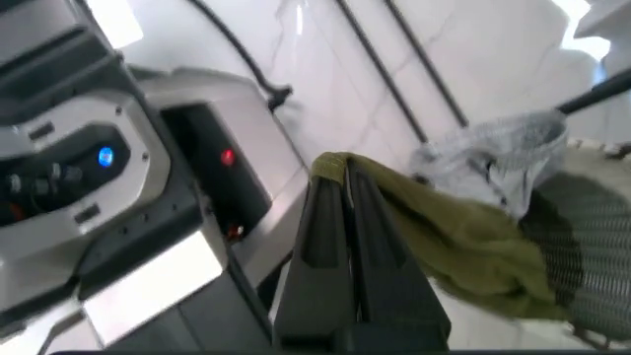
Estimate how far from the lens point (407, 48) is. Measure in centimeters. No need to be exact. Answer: 100 centimeters
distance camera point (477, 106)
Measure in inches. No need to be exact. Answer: 39 inches
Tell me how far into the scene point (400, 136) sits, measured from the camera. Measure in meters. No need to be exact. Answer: 0.95 meters
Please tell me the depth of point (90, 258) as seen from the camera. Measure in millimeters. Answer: 324 millimeters
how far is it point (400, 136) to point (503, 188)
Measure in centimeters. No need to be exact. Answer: 50 centimeters
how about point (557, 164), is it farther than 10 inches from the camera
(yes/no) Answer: yes
